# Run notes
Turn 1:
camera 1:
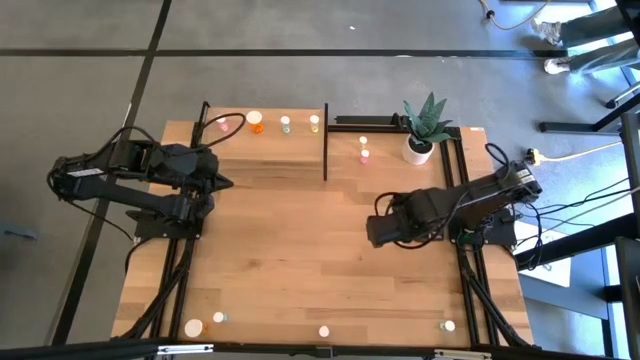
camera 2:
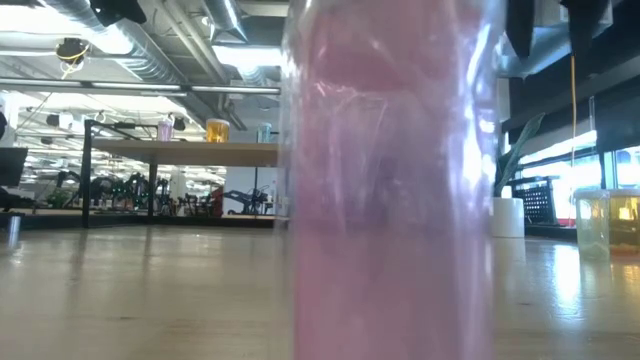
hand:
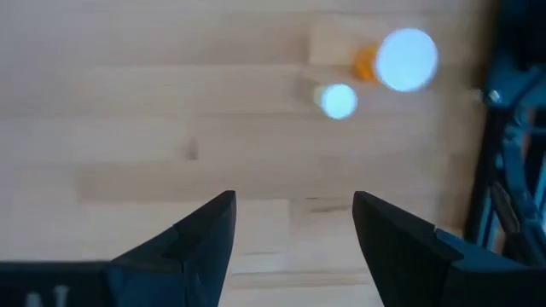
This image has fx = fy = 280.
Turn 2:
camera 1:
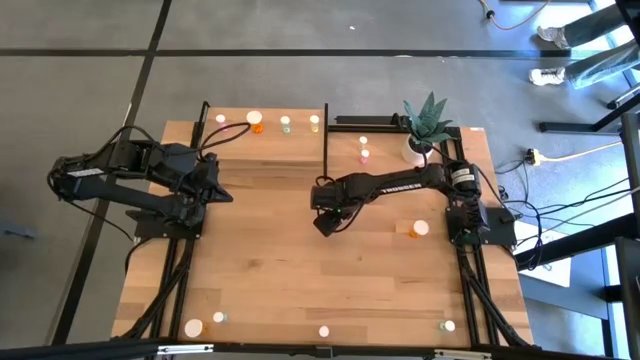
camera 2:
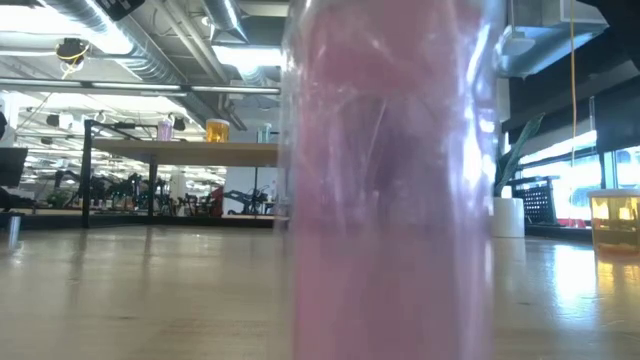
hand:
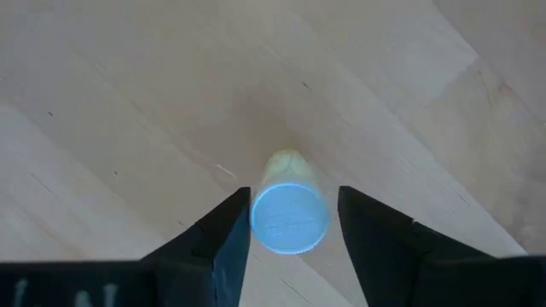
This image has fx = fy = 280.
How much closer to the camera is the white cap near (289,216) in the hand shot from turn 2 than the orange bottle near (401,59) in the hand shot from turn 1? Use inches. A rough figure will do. 4
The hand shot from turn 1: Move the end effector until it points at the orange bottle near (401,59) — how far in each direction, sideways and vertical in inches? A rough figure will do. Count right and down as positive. [+3, -2]
